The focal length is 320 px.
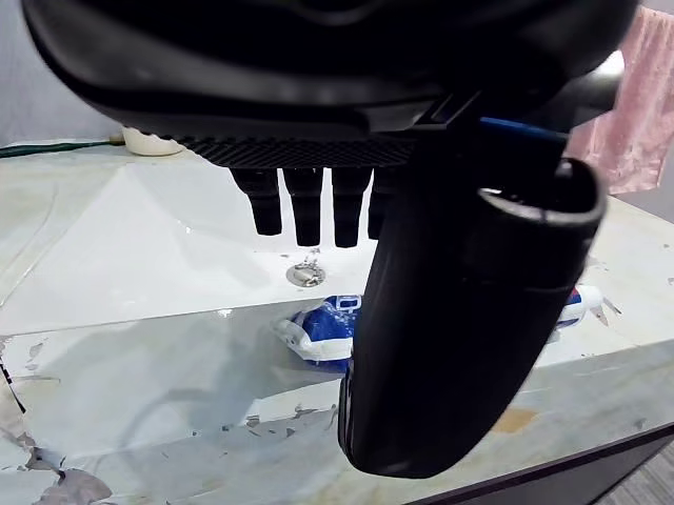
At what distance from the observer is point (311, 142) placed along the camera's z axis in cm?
6.2

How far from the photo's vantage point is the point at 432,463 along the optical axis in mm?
70

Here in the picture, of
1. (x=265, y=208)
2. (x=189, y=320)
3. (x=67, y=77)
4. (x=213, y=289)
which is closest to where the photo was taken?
(x=67, y=77)

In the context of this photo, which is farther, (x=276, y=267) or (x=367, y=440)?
(x=276, y=267)

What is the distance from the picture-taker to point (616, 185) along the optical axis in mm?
727

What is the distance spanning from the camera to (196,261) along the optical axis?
0.426m

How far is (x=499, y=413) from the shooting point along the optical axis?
62mm

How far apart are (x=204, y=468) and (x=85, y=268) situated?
195mm

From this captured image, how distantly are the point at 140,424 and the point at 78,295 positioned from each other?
132 mm

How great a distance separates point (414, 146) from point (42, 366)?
0.196m

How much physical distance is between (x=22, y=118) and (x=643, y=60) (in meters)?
0.989

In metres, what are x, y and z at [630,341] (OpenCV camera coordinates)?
(0.164, 0.045, 0.192)

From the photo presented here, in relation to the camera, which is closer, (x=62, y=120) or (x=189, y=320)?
(x=189, y=320)

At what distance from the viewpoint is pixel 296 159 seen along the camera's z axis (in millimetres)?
73

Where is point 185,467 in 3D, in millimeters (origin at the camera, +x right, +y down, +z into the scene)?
(-69, 83, 132)

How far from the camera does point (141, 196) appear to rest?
0.397m

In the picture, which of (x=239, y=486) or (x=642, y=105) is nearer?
(x=239, y=486)

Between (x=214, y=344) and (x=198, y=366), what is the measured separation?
14mm

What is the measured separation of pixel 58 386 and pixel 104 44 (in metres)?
0.165

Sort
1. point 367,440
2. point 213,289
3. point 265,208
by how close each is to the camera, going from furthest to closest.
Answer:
point 213,289 > point 265,208 > point 367,440

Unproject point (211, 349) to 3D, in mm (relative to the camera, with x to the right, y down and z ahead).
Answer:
(-73, 43, 165)

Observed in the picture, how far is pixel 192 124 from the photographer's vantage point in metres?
0.053

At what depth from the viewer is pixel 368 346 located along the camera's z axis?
65 millimetres
